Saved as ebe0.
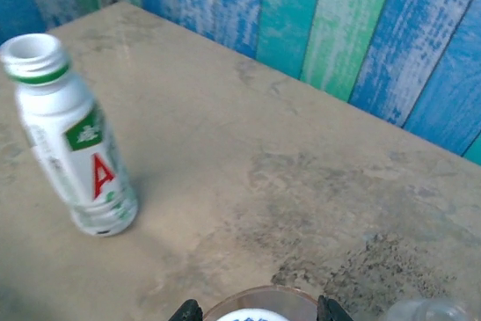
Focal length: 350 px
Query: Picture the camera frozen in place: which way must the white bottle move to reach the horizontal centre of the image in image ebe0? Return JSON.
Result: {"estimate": "right"}
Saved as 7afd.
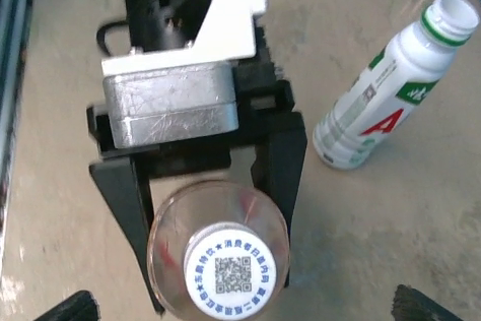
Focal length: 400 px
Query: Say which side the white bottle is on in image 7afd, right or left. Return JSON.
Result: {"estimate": "right"}
